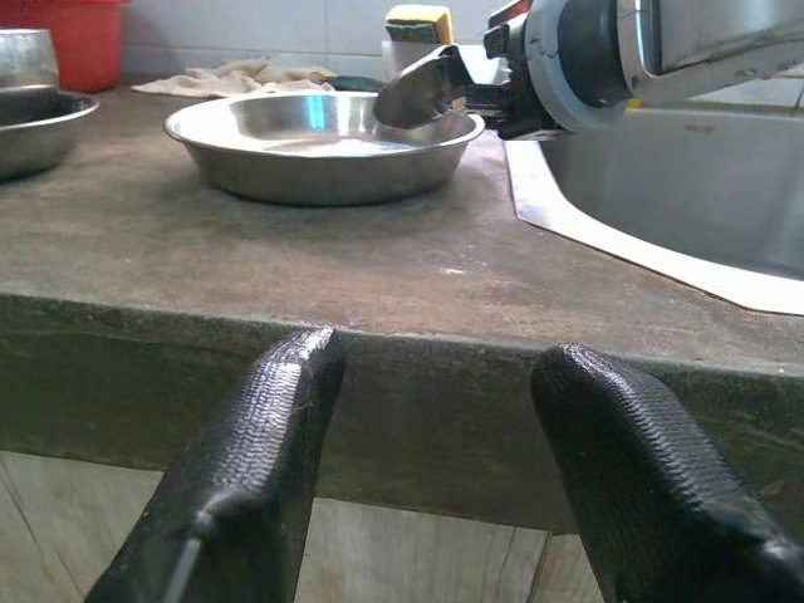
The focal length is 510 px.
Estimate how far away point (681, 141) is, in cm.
56.2
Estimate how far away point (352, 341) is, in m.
0.15
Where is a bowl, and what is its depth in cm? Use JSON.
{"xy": [314, 135], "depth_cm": 34.3}
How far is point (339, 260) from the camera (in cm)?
19.2
